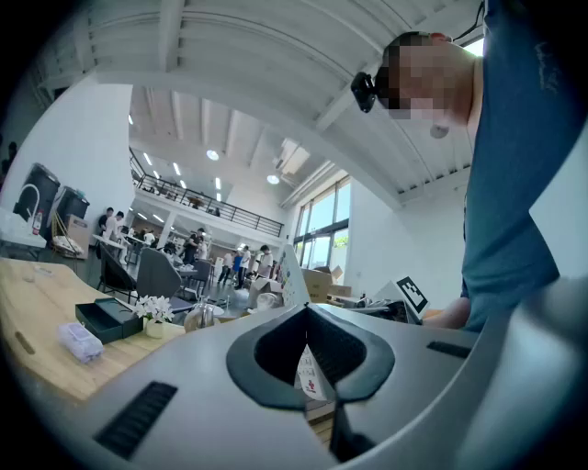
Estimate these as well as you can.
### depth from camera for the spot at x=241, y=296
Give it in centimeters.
375.9

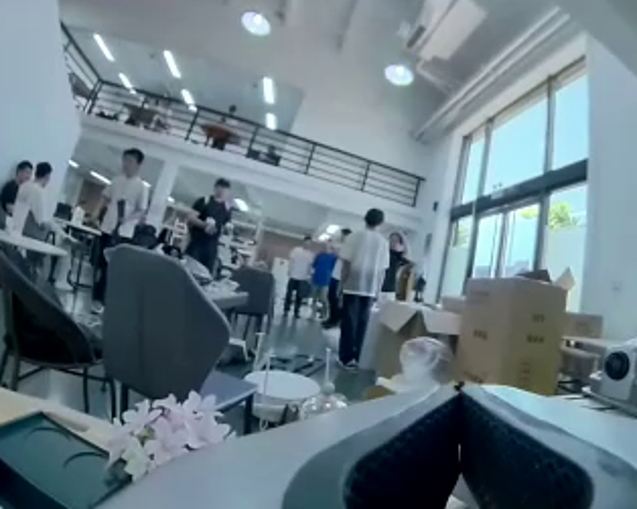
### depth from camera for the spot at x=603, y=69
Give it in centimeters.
204.2

